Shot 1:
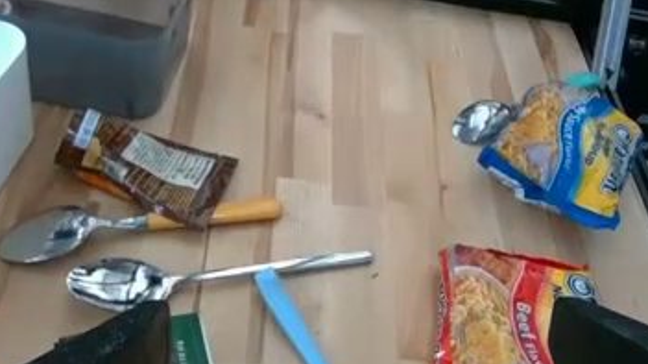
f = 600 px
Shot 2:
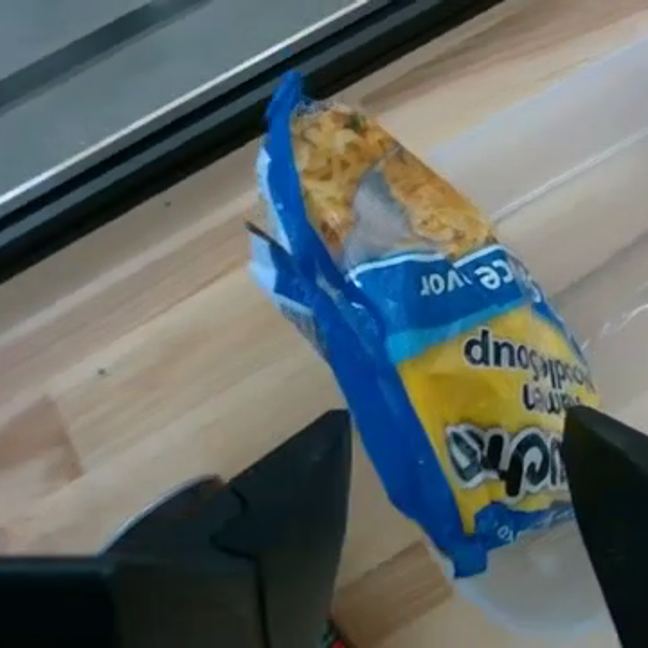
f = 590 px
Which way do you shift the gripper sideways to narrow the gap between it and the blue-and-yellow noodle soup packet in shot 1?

right

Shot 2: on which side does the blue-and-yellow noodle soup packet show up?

right

